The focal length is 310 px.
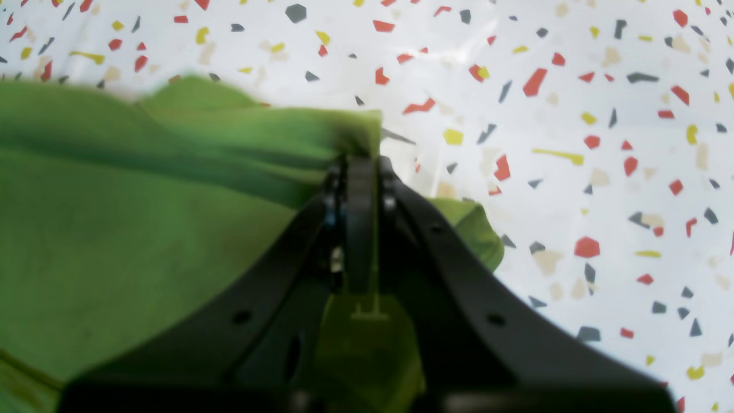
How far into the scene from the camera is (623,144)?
17.9cm

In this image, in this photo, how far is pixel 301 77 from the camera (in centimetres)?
19.6

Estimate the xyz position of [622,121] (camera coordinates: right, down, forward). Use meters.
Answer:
(0.149, -0.050, 0.182)

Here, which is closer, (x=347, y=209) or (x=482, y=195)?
(x=347, y=209)

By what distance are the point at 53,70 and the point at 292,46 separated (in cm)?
16.1

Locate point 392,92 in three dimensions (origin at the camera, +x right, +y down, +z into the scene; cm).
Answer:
(1.6, -7.0, 19.1)

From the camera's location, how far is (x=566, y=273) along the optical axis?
6.61 inches

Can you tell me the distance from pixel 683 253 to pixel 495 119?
12.3cm

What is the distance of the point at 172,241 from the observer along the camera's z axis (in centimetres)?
16.4

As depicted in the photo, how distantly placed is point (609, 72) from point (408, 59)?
12.1 centimetres

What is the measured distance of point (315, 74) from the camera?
0.643ft

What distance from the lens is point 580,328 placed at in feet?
0.533

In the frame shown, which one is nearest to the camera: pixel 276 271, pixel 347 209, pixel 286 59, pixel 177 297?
pixel 276 271

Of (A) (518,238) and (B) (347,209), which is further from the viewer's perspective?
(A) (518,238)

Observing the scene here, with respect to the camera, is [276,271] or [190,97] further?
[190,97]

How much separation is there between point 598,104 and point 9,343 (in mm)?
347

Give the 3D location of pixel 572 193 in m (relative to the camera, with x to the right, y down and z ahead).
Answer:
(0.115, -0.008, 0.175)

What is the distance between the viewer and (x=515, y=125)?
0.604 ft

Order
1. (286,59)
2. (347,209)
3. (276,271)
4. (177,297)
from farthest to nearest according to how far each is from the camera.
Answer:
(286,59)
(177,297)
(347,209)
(276,271)

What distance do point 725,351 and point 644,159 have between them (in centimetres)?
10.7

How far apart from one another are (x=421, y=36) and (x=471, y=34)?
31 millimetres

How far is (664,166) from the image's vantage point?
176 millimetres

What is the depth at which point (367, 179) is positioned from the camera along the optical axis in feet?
0.328
